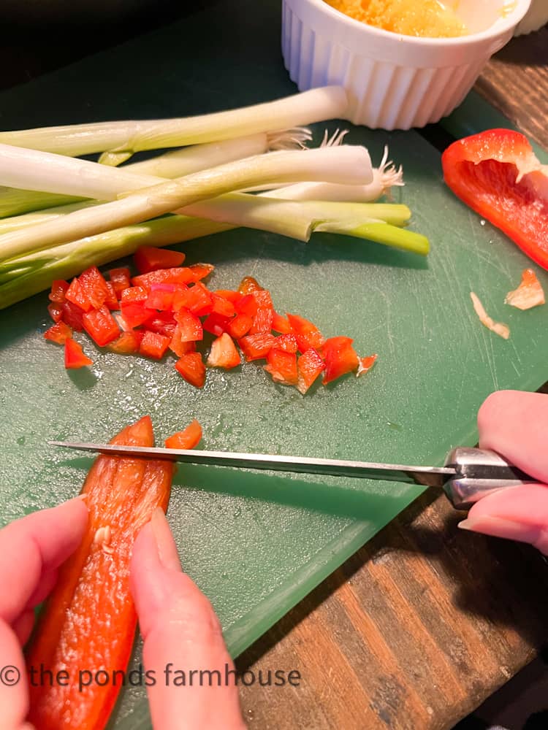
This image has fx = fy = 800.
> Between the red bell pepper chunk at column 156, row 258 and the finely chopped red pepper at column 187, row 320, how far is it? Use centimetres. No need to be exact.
3 centimetres
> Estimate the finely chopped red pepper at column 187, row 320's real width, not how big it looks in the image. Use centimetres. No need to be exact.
4 centimetres
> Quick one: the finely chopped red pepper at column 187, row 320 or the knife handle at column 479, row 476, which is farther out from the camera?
the finely chopped red pepper
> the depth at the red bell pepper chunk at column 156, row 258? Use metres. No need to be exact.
0.26 metres
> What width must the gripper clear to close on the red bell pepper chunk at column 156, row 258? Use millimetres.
7 millimetres
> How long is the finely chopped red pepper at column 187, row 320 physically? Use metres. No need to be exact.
0.10 metres
